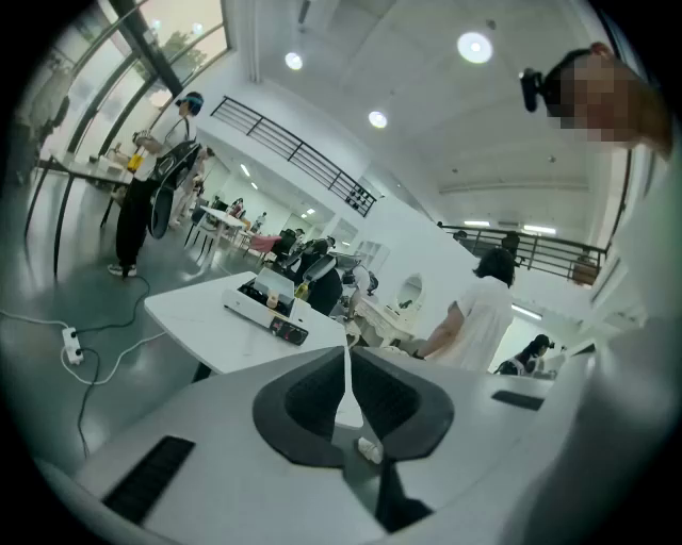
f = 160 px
Looking at the spot at [390, 187] and the spot at [389, 249], the one further back is the spot at [390, 187].
In camera coordinates, the spot at [360, 150] has a depth of 14.8 ft.
The distance from the camera to the spot at [428, 282] is 7.4 ft.
The 3D distance between the spot at [390, 187] and the spot at [428, 282] comes to 15.0 ft.
The distance between the lens and the spot at [448, 174] is 14.7 ft.
From where the picture was taken, the spot at [291, 143] is about 12.2 ft away.
distance from the spot at [360, 150] to the spot at [389, 249] is roughly 12.2 ft
